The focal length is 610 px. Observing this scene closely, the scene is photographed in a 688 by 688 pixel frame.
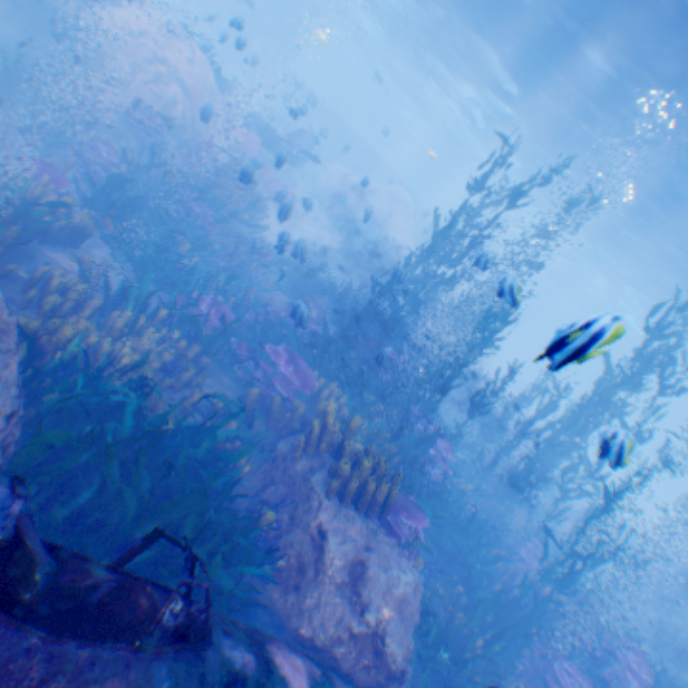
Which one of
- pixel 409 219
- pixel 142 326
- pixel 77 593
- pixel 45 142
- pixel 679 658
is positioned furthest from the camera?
pixel 409 219

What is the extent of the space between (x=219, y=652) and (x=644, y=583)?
2420 centimetres

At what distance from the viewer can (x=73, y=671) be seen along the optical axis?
3.39 metres

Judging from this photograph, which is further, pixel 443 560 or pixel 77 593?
pixel 443 560

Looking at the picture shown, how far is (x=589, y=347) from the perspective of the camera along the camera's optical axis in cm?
270

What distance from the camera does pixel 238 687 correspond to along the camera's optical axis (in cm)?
433

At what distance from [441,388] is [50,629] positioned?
10244 mm

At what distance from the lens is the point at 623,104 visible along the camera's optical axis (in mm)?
20033

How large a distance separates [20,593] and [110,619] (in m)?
0.95

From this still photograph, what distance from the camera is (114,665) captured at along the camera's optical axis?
3.59m

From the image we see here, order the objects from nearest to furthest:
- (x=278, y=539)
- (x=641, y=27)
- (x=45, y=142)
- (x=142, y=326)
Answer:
(x=278, y=539) → (x=142, y=326) → (x=45, y=142) → (x=641, y=27)

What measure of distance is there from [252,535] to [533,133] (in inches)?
1164

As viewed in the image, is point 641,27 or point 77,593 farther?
point 641,27

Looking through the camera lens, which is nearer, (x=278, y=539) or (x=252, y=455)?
(x=278, y=539)

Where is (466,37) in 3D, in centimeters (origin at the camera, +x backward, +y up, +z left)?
(-2728, 1470, -589)

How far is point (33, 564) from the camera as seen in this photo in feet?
10.8

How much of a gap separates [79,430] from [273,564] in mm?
2839

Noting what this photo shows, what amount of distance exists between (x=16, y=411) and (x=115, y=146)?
37.2 ft

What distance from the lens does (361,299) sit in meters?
23.9

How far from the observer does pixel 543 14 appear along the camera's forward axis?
19253mm

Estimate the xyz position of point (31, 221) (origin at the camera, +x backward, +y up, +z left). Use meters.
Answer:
(-9.75, 1.98, 4.79)

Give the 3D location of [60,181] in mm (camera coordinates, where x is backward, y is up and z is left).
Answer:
(-10386, 2797, 4690)

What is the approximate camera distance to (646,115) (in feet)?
63.5
